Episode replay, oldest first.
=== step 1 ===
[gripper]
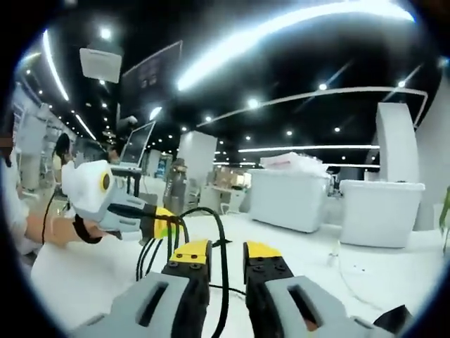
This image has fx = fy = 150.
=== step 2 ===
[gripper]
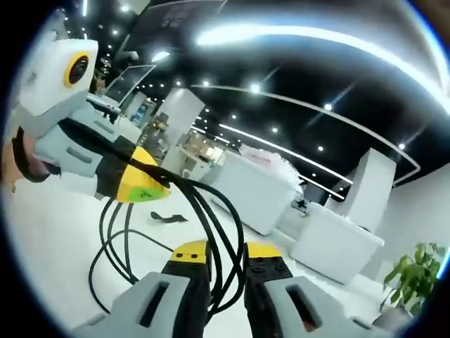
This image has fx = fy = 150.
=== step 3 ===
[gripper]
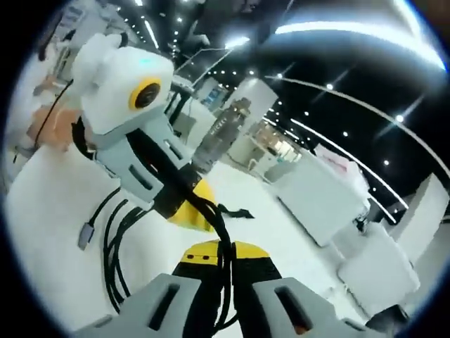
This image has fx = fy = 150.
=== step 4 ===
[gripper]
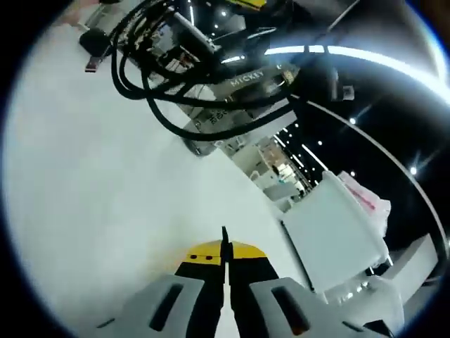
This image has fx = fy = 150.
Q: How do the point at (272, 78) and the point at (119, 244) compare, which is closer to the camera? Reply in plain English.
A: Looks like the point at (119, 244).
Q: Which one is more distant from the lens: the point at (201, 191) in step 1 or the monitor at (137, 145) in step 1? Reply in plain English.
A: The point at (201, 191) in step 1 is farther.
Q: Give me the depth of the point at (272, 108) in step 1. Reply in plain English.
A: Depth: 3.50 m.
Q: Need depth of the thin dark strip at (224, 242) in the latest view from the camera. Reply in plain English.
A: Close to 0.10 m.
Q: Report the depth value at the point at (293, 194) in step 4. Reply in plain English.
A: It's roughly 1.61 m from the lens.
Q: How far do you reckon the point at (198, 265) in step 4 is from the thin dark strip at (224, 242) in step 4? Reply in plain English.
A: They're about 0.03 m apart.
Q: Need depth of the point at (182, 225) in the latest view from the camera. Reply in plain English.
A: About 0.13 m.
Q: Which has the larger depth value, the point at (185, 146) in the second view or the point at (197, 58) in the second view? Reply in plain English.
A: I think the point at (185, 146) in the second view.
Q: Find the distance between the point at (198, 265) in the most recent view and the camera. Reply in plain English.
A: Somewhere near 0.07 m.
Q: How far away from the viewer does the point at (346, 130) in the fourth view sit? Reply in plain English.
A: The depth is 2.79 m.
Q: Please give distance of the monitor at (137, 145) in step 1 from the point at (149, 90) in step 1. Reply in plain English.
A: approx 0.32 m
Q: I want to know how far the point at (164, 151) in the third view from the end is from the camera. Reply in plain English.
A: Its depth is about 4.17 m.
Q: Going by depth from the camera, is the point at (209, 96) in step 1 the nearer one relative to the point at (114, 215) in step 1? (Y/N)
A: N
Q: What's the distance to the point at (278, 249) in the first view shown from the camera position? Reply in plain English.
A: Its depth is about 0.40 m.
